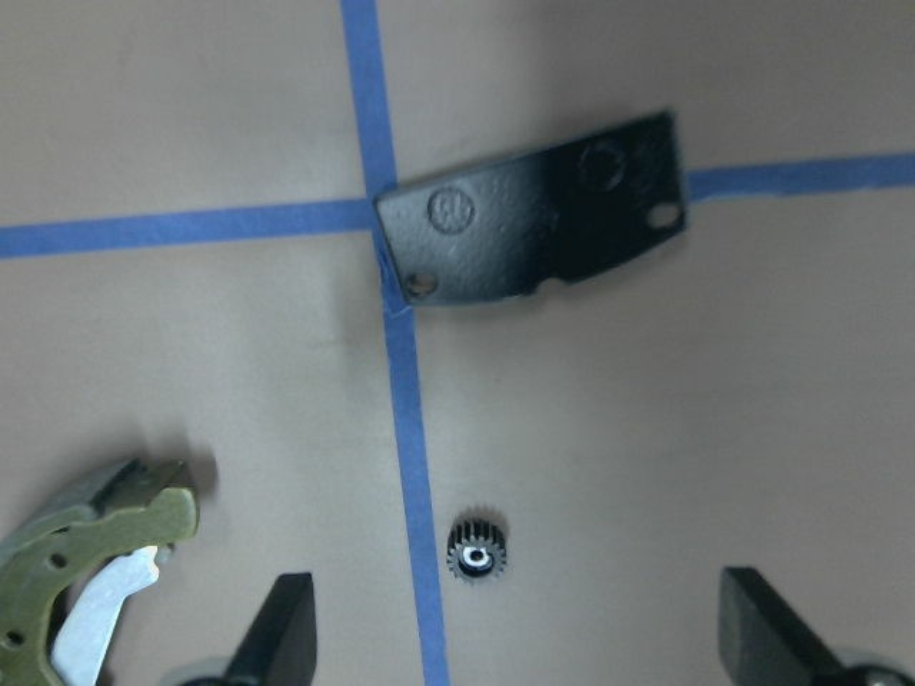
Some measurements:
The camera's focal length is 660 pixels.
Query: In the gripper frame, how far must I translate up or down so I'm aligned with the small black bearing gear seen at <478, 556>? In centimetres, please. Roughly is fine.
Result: The up/down move of the end effector in its own frame that lines it up with the small black bearing gear seen at <478, 556> is 3 cm down.
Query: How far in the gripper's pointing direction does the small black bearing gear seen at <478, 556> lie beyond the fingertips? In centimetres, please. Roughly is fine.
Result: To be level with the small black bearing gear seen at <478, 556>, the gripper must still advance 9 cm.
